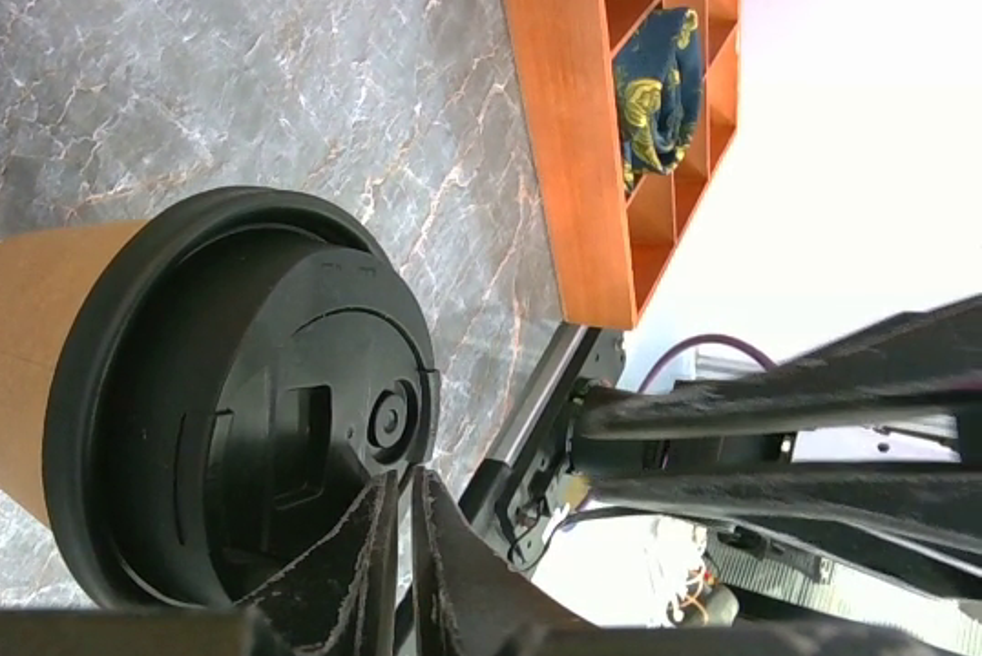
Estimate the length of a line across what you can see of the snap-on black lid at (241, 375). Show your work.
Physical span ≈ 7.3 cm
Edges: (51, 518), (390, 264)
Span in pixels = √((390 − 51)² + (518 − 264)²) = 424 px
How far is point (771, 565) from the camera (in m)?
4.117
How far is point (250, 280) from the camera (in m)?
0.113
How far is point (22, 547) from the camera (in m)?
0.197
